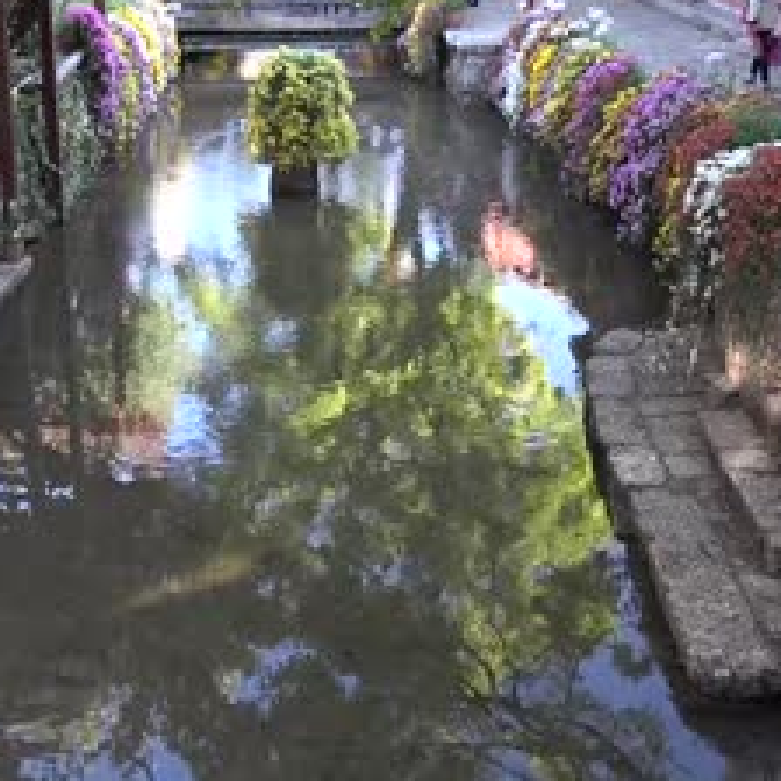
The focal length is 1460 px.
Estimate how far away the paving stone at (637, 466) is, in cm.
759.2
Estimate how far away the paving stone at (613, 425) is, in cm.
819.5
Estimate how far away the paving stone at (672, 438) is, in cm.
797.3
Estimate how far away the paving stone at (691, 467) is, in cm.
754.3
